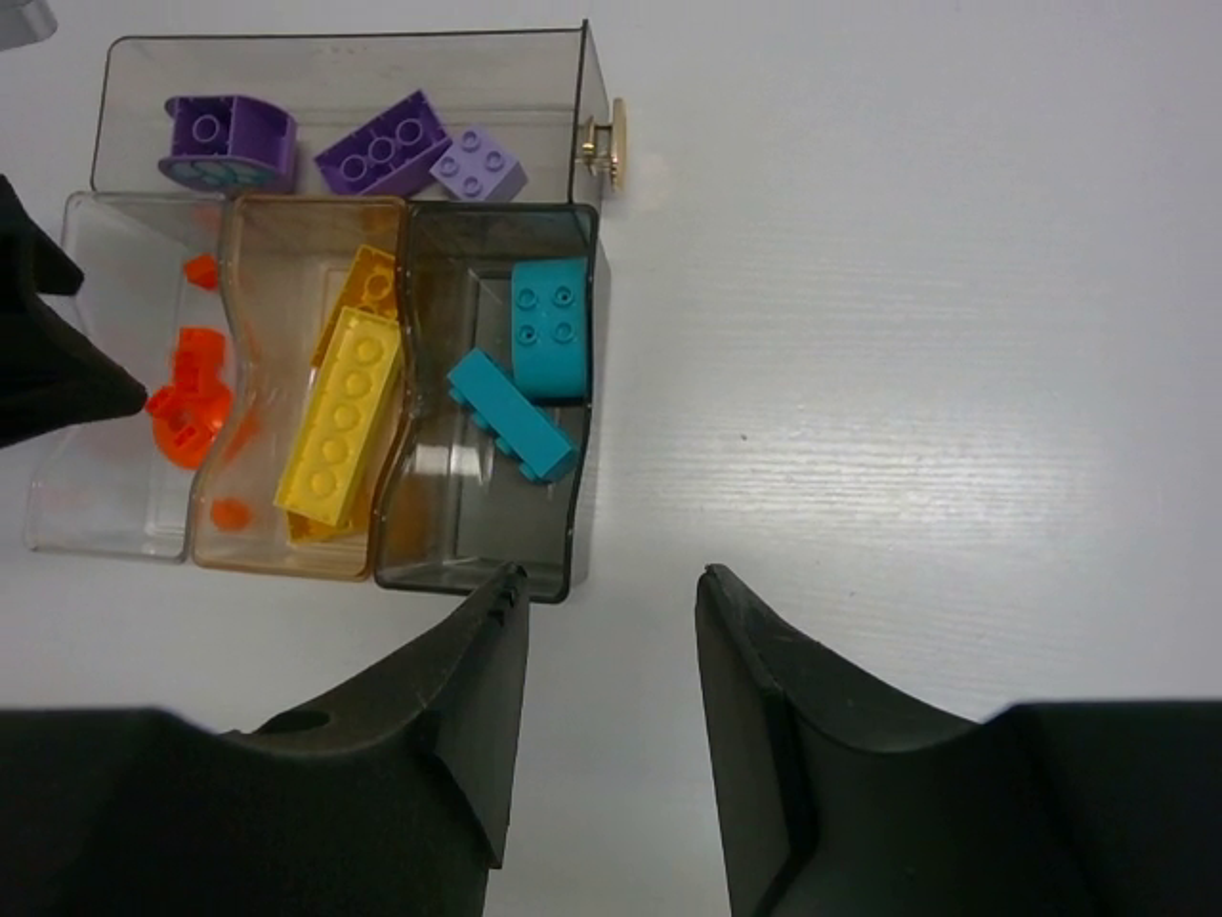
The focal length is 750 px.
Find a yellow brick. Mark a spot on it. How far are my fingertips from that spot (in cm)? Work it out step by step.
Where the fingertips would meet: pixel (610, 582), depth ≈ 14.9 cm
Yellow brick: pixel (354, 386), depth ≈ 34.0 cm
Ahead = object depth - fingertip depth = 34.0 - 14.9 = 19.1 cm
Right of the fingertips ≈ -11.9 cm
Down from the fingertips ≈ -5.8 cm
Distance = sqrt(ahead^2 + right^2 + down^2) = sqrt(19.1^2 + (-11.9)^2 + (-5.8)^2) = 23.2 cm
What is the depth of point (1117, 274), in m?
0.333
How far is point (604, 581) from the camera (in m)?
0.350
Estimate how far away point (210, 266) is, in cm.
37.2
